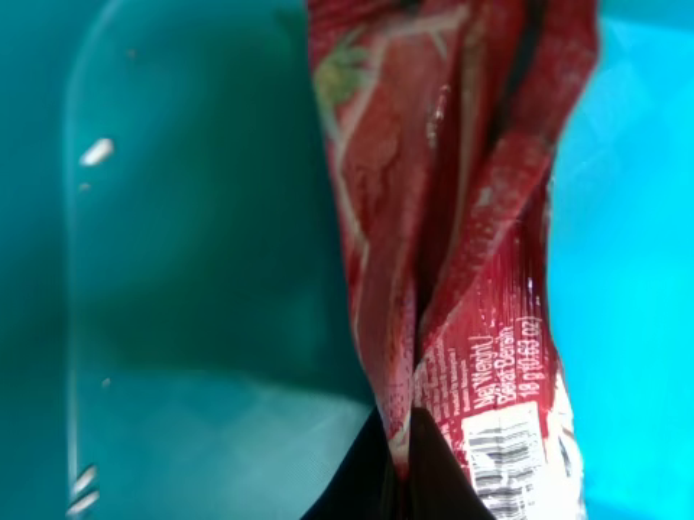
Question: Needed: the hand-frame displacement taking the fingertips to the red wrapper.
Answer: 0.009 m to the right, 0.058 m up, 0.023 m forward

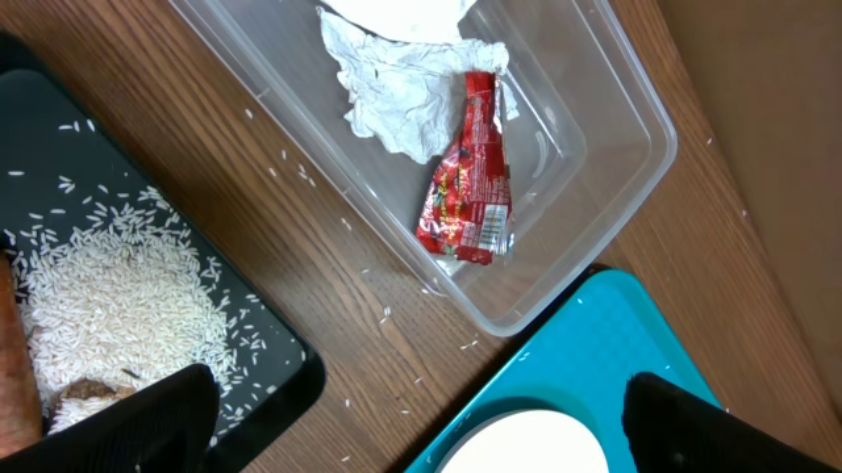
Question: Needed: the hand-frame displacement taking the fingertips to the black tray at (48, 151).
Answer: 0.216 m to the left, 0.010 m up, 0.170 m forward

